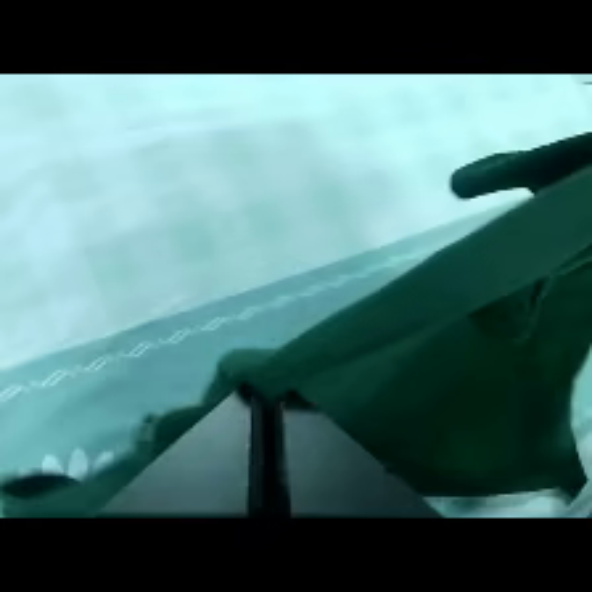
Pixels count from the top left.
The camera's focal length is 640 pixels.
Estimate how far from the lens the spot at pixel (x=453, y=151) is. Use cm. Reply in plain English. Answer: The spot at pixel (x=453, y=151) is at a depth of 70.5 centimetres.
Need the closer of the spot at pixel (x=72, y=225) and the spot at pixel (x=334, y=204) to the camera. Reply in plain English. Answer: Out of the spot at pixel (x=72, y=225) and the spot at pixel (x=334, y=204), closest to the camera is the spot at pixel (x=72, y=225).
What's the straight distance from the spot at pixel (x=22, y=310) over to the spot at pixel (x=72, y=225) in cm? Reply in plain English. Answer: A straight line from the spot at pixel (x=22, y=310) to the spot at pixel (x=72, y=225) would be 8.1 centimetres long.
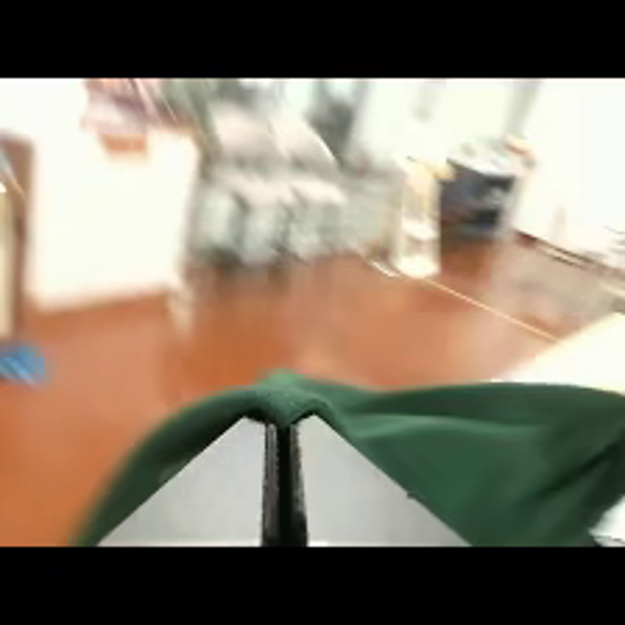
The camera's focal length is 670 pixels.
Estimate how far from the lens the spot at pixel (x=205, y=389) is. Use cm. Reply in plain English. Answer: The spot at pixel (x=205, y=389) is at a depth of 147.3 centimetres.
